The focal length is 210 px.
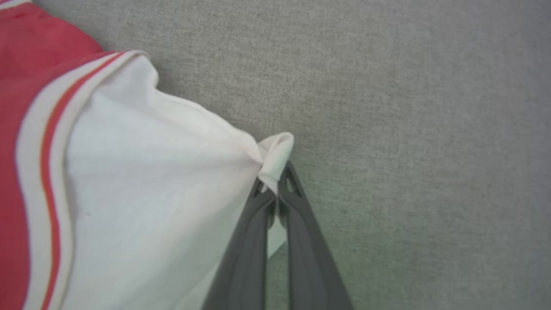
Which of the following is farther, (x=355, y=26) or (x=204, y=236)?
(x=355, y=26)

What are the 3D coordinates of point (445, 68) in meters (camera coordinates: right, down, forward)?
(0.112, -0.055, 0.133)

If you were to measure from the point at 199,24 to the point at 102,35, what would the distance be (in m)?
0.053

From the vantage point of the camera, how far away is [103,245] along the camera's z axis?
0.323ft

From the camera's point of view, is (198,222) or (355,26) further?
(355,26)

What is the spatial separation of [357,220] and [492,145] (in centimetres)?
10.7

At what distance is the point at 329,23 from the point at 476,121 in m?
0.114

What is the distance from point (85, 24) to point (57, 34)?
0.048ft

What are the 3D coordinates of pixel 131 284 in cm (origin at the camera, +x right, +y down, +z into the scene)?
(-6.8, 6.2, 9.6)

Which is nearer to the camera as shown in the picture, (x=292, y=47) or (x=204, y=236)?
(x=204, y=236)

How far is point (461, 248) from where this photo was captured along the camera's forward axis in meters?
0.120

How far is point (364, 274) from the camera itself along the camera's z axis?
111 millimetres

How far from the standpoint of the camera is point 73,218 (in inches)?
3.89

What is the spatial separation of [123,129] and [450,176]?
183 millimetres

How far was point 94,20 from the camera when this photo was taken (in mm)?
110

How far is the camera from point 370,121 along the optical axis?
0.396ft

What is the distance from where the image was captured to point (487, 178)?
0.417 feet

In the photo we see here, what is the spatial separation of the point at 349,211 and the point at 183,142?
93mm

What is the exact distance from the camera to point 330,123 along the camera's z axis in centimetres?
11.7

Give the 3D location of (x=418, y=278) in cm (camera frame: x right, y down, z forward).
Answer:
(8.1, 7.1, 11.4)

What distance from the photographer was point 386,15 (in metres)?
0.133
